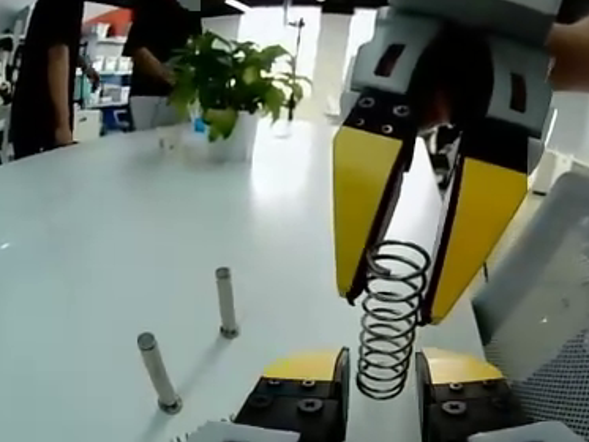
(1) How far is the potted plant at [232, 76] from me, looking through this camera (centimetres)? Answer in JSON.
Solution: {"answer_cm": 74.5}
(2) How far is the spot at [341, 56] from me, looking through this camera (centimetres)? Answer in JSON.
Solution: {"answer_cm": 428.8}
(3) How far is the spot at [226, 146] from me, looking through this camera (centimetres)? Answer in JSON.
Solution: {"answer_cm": 79.9}
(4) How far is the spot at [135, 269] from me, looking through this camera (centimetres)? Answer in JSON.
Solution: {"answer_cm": 33.1}
